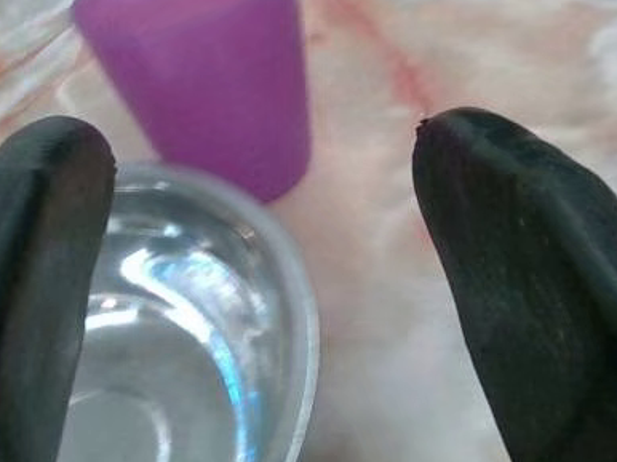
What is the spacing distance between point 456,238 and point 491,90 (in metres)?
0.17

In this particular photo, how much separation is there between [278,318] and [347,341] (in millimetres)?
18

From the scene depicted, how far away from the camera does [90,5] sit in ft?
0.64

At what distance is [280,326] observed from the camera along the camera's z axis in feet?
0.53

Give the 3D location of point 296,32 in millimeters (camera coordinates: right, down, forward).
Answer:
(-4, -62, 202)

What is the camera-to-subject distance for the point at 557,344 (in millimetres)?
66

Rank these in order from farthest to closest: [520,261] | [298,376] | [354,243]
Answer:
[354,243] → [298,376] → [520,261]

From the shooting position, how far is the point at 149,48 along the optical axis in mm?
170

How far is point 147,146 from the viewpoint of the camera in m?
0.26

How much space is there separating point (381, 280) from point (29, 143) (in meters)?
0.12

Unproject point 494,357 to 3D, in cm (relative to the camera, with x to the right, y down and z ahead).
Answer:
(2.2, 1.5, 7.8)

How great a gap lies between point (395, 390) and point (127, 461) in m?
0.07

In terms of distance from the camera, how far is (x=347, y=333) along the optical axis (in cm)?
16.7

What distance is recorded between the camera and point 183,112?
18.3 centimetres

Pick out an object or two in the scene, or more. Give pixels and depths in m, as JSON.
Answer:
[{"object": "bowl", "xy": [176, 387], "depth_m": 0.166}, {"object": "cup", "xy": [208, 34], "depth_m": 0.172}]

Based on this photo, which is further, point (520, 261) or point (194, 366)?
point (194, 366)

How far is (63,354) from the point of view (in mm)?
73
